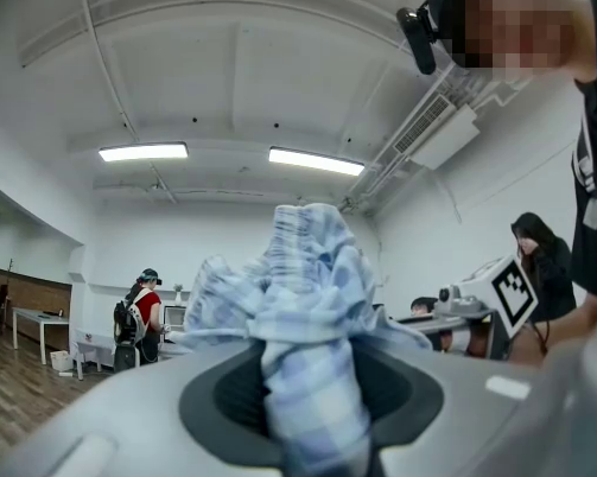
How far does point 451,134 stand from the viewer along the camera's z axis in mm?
1459

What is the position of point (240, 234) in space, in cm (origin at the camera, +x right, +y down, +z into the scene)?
(-94.0, -7.0, 282.4)

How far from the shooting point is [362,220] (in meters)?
3.530

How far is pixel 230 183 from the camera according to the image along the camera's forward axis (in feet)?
8.751

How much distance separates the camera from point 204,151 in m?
2.182

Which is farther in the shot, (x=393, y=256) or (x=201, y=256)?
(x=393, y=256)

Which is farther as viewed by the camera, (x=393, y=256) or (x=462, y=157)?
(x=393, y=256)

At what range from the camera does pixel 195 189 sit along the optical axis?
2.499 meters

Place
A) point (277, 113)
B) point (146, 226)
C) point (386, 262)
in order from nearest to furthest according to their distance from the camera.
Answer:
point (277, 113), point (146, 226), point (386, 262)

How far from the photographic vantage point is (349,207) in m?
3.248

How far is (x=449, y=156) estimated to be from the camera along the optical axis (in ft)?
5.757

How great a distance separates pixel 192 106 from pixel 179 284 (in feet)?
7.863

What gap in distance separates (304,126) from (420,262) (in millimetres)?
2584

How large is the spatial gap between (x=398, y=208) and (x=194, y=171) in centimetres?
346.4

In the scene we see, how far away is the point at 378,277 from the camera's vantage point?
3.192m

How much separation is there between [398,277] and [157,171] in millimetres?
4105

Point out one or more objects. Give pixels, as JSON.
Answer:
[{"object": "garment", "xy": [307, 298]}]

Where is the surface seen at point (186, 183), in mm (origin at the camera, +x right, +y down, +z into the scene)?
(-1742, -869, 2498)
